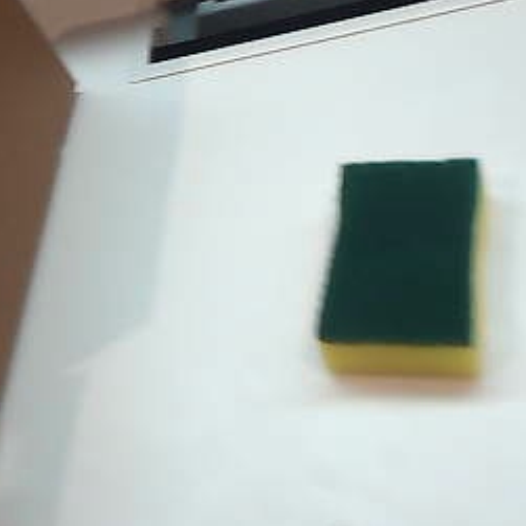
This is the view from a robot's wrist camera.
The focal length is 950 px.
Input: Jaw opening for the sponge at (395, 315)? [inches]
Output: Maybe 2.6 in.
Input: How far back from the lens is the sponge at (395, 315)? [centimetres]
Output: Its depth is about 41.9 cm.
